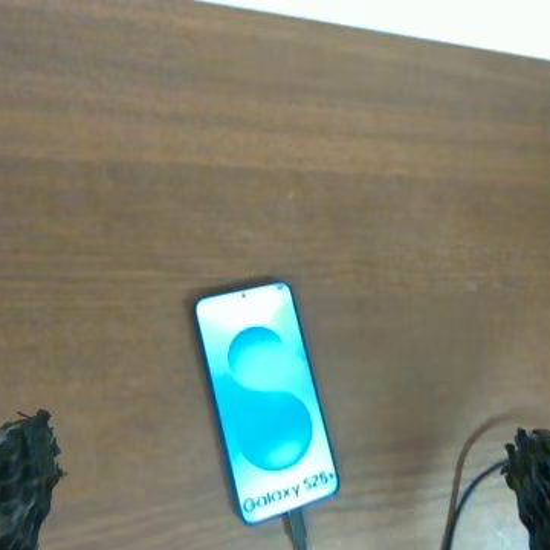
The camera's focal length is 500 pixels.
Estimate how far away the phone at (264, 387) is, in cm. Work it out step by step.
Physical size ≈ 15.6 cm
Edges: (242, 290), (292, 509)
Size in pixels = sqrt((292 - 242)^2 + (509 - 290)^2) = 225 px
Depth = focal length * physical size / size in pixels = 500 * 15.6 / 225 = 34.7 cm
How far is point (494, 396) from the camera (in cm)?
42.7
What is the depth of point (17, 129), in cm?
34.2
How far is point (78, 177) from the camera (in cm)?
34.9
